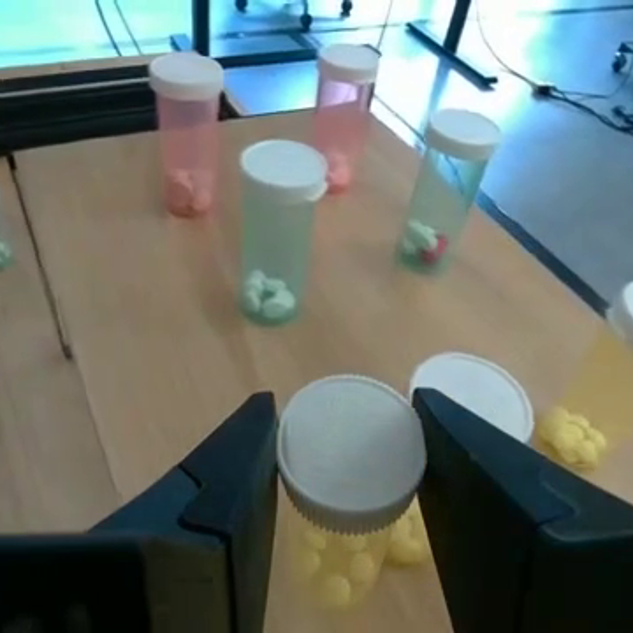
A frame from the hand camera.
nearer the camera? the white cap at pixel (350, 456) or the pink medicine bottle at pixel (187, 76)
Closer: the white cap
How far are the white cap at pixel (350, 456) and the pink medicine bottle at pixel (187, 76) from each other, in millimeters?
Close to 170 millimeters.
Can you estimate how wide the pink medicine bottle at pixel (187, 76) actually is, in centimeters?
Maybe 2.3 centimeters.
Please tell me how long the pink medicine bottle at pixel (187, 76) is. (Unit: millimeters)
around 65 millimeters
